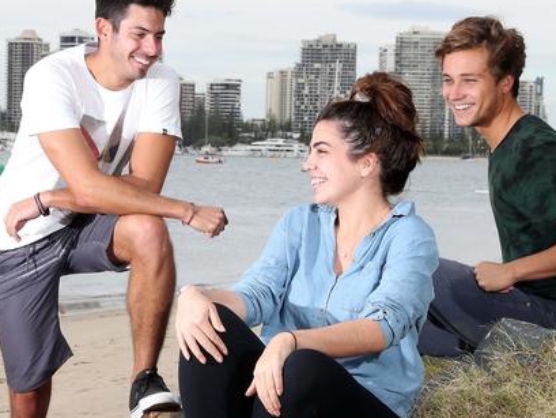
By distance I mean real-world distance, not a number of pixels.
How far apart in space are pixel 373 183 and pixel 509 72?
4.28 ft

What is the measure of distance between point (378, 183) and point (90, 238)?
1531 millimetres

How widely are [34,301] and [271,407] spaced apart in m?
1.90

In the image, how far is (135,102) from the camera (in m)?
4.54

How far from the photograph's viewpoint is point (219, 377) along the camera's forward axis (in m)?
3.00

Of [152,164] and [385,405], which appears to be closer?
[385,405]

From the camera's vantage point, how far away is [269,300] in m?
3.40

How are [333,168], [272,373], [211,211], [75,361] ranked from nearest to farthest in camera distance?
[272,373], [333,168], [211,211], [75,361]

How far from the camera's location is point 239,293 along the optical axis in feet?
10.9

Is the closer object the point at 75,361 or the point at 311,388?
the point at 311,388

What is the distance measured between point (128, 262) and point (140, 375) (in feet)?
1.58

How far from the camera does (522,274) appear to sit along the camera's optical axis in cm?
426

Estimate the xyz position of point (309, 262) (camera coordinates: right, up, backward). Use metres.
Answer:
(0.10, -0.17, -3.42)

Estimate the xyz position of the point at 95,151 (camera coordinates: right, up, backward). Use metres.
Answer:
(-0.76, 0.24, -4.54)

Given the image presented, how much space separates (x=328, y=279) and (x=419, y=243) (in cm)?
31

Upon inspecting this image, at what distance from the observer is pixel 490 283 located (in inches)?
169

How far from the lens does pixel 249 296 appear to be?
3.33 metres

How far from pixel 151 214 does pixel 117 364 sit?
459 centimetres

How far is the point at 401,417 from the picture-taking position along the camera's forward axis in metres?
3.31

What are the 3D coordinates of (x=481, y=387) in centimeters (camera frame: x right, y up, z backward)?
(72, -63, -388)

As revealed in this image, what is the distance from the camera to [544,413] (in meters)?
3.57

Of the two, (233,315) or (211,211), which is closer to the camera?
(233,315)

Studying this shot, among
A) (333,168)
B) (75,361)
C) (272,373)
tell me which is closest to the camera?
(272,373)
